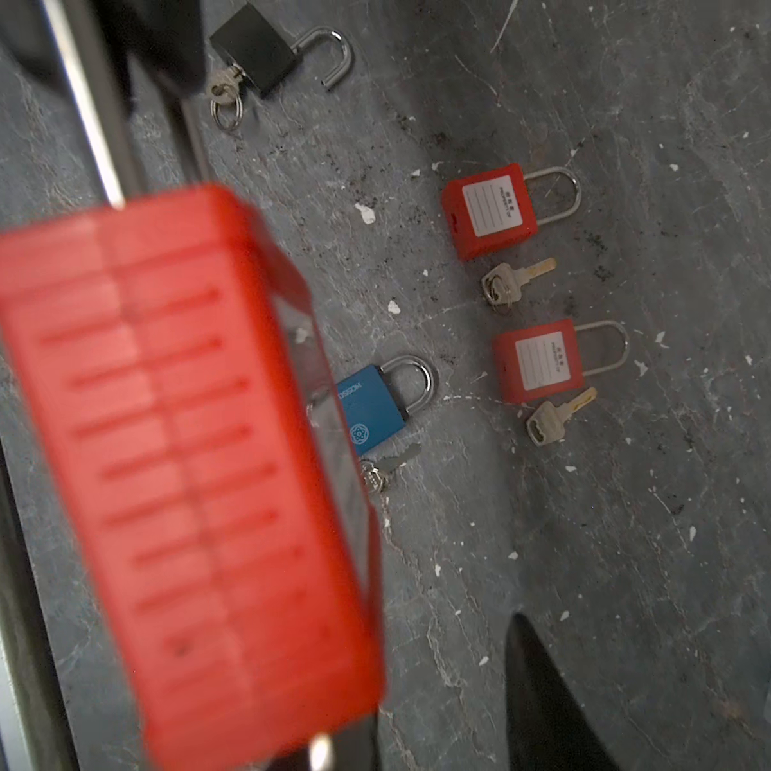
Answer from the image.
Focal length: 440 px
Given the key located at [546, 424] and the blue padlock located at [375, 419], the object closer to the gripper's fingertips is the blue padlock.
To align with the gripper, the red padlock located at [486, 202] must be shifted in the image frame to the left.
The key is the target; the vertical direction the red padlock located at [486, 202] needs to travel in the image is down.
